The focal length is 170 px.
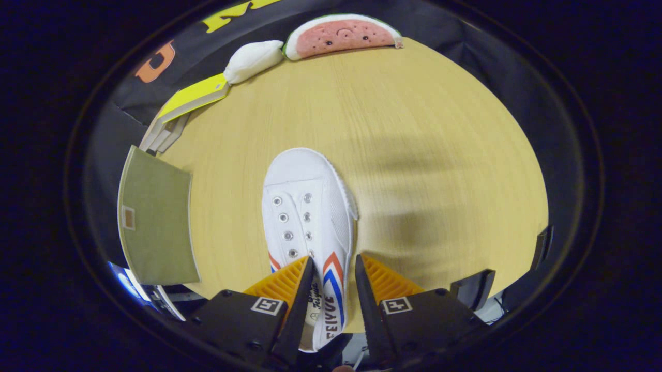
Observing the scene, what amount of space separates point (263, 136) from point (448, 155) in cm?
25.8

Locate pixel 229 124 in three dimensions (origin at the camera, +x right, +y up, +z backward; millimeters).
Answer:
(-222, 158, -268)

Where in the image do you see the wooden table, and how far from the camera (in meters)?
(424,155), 0.160 meters

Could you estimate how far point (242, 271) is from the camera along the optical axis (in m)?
0.18

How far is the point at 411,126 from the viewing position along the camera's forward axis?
0.564 ft

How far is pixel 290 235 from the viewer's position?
0.15 m

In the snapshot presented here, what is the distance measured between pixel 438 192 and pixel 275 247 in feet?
0.58

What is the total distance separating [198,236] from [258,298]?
10.51 inches

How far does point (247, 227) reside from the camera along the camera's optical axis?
0.19 metres

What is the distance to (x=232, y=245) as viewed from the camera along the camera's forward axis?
0.637 ft

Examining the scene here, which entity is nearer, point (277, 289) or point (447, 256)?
point (277, 289)

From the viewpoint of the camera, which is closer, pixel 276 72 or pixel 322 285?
pixel 322 285

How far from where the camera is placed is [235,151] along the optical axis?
0.786 feet

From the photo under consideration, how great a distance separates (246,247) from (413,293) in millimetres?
200

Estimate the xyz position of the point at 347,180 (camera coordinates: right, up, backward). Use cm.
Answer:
(1.2, 1.2, -17.4)

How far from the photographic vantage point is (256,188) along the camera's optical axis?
0.676 ft

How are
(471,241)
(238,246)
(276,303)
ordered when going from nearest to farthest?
(276,303) < (471,241) < (238,246)

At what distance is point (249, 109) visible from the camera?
10.42 inches
